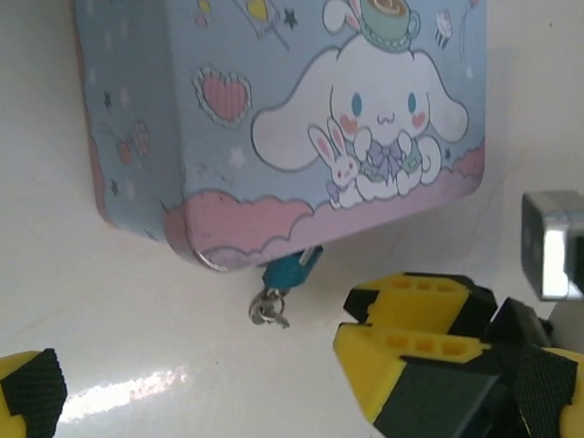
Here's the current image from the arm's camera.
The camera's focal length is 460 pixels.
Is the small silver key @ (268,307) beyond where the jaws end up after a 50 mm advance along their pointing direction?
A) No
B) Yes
B
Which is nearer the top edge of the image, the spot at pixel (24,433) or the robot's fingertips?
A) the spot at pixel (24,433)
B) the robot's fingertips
B
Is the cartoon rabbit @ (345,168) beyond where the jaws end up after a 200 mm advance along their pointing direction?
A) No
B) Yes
A
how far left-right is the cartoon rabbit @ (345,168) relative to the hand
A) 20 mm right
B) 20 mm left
A
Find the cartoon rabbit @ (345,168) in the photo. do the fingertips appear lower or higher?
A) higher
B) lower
B
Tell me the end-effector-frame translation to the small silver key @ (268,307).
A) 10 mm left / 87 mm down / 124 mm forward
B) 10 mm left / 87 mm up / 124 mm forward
A
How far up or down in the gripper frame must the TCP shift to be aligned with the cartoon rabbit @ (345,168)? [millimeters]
10 mm up
